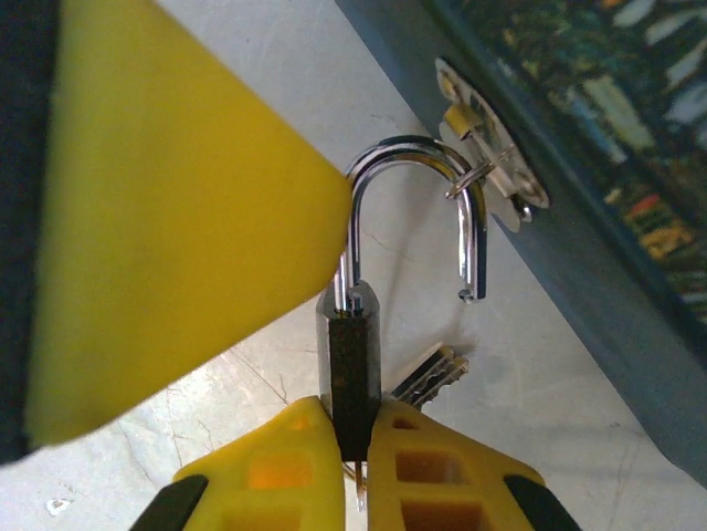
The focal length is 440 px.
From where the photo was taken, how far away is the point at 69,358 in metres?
0.032

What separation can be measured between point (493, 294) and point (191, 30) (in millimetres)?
124

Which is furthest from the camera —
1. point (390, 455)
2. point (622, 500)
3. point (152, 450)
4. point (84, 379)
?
point (152, 450)

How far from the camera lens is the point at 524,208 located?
0.072 metres

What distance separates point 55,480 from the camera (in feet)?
0.481

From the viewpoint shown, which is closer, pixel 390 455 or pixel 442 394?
pixel 390 455

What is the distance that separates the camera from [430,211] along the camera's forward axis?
11.9cm

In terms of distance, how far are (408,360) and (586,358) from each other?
45 millimetres

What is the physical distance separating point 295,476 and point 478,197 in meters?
0.056

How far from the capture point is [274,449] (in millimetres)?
72

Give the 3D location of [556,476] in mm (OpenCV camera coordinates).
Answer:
(53, 53, 110)

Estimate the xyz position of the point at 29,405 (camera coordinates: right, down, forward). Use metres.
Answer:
(-0.024, 0.010, 0.032)

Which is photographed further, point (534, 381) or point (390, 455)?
point (534, 381)

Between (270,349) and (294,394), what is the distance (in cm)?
1.5

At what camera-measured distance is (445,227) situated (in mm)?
118

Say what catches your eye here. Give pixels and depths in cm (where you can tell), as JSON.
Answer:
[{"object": "padlock", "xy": [351, 354], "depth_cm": 8.0}, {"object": "silver shackle", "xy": [414, 155], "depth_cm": 7.5}, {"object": "blue Starry Night tin", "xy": [597, 133]}, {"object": "hasp", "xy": [486, 155]}]

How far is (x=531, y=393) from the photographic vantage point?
0.112m

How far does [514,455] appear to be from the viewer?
11.2cm
